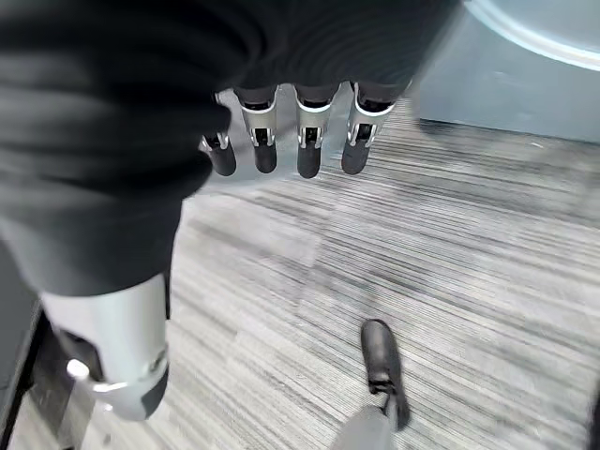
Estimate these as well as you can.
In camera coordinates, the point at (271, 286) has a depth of 0.667 metres.
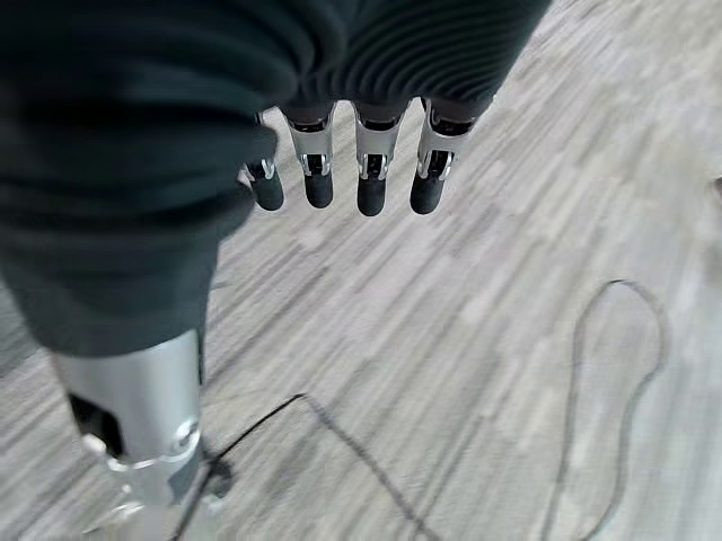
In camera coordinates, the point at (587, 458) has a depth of 0.732 metres.
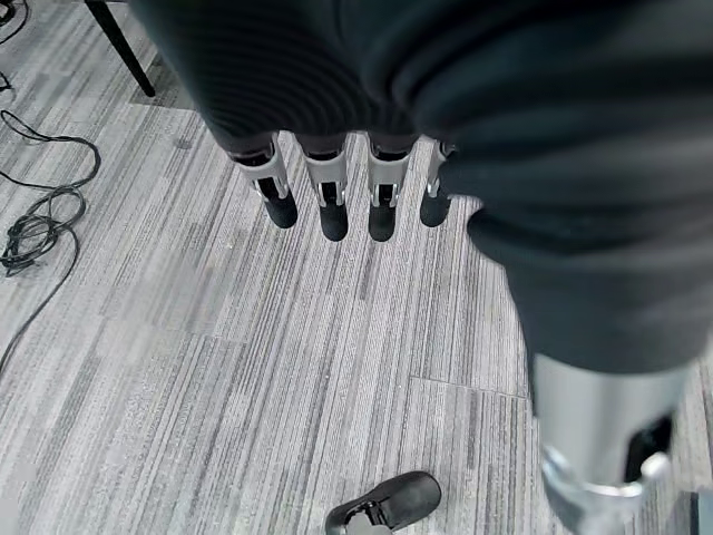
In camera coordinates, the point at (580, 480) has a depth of 0.080 metres.
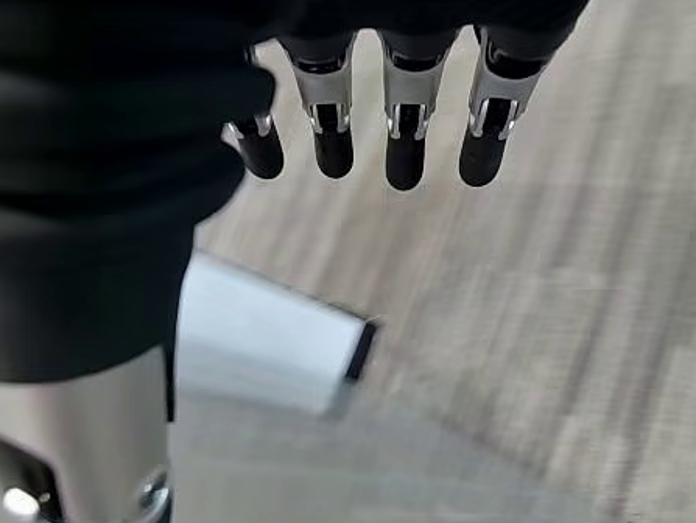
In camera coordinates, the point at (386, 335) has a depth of 0.888 metres.
